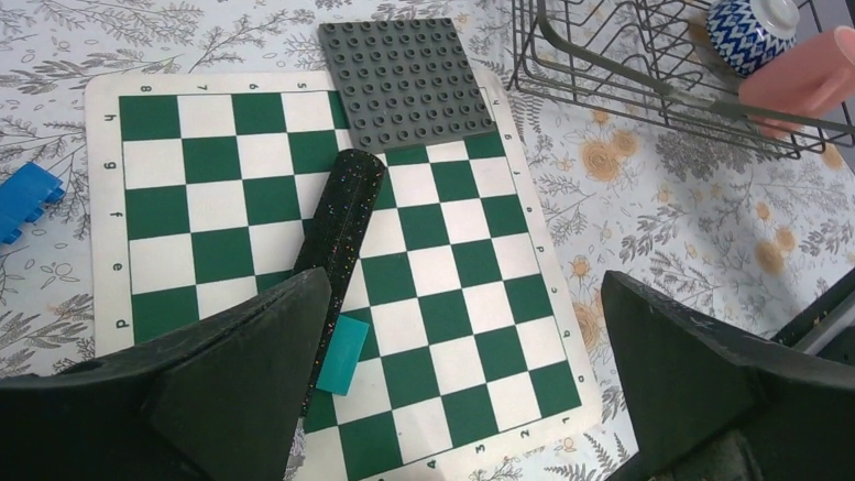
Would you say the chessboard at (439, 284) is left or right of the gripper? Left, that's it.
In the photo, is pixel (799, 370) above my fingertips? No.
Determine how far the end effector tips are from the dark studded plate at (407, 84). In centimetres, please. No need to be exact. Around 30 cm, I'd say.
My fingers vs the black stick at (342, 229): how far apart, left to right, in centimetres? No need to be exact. Should be 8 cm left.
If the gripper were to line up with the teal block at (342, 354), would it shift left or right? It's left for the teal block at (342, 354).
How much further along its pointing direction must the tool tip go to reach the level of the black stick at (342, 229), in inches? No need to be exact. Around 5 in forward.
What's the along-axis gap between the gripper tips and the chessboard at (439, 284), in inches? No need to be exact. Approximately 5 in.
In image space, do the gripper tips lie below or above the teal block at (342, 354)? The gripper tips appear above the teal block at (342, 354) in the photo.
